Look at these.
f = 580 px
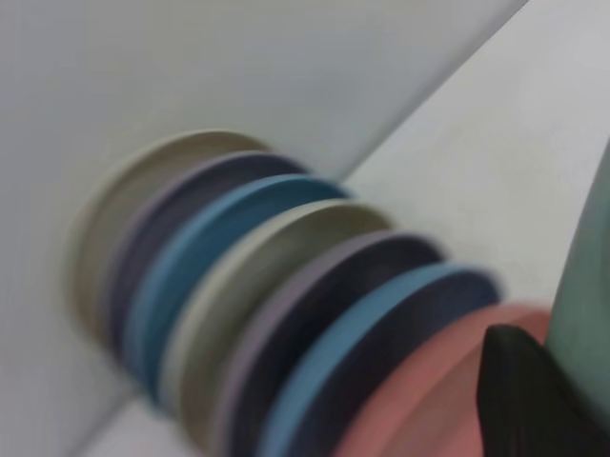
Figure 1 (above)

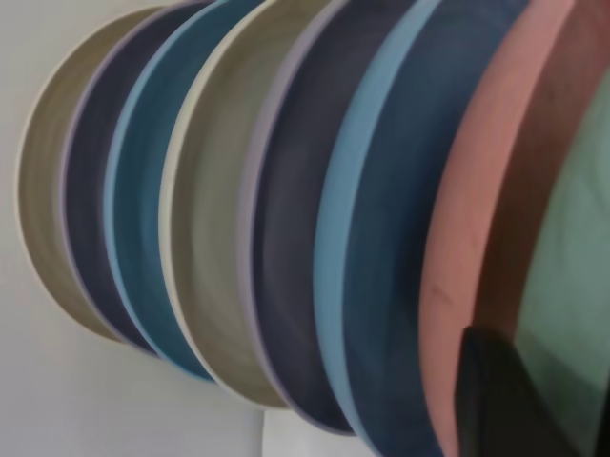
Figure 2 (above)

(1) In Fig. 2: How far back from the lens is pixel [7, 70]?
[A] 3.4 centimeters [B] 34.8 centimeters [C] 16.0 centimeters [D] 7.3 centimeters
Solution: B
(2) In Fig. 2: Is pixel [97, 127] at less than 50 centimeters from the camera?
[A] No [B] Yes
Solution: B
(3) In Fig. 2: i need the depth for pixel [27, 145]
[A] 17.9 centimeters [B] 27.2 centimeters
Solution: B
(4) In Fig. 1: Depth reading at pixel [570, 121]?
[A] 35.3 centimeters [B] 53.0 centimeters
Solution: B
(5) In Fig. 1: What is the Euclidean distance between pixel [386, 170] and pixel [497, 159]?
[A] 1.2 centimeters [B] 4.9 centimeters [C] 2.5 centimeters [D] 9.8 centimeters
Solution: D
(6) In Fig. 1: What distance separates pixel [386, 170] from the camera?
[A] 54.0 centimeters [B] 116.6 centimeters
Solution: A
